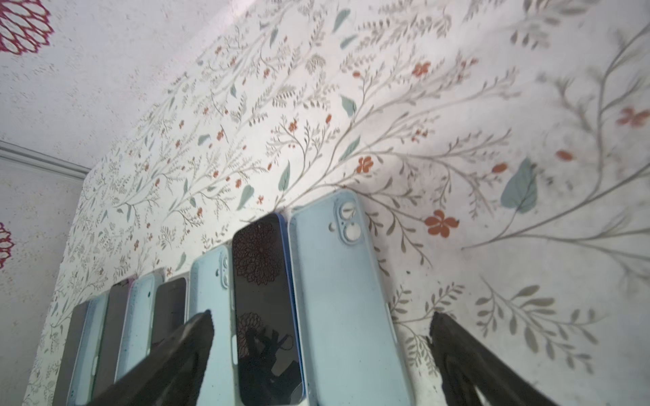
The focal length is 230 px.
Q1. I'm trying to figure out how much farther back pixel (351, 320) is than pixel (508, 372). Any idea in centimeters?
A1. About 10.6 cm

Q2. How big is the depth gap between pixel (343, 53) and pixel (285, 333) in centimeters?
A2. About 6.2 cm

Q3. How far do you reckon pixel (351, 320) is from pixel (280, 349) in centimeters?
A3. About 6.7 cm

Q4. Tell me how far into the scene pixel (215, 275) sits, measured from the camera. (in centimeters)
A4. About 26.2 cm

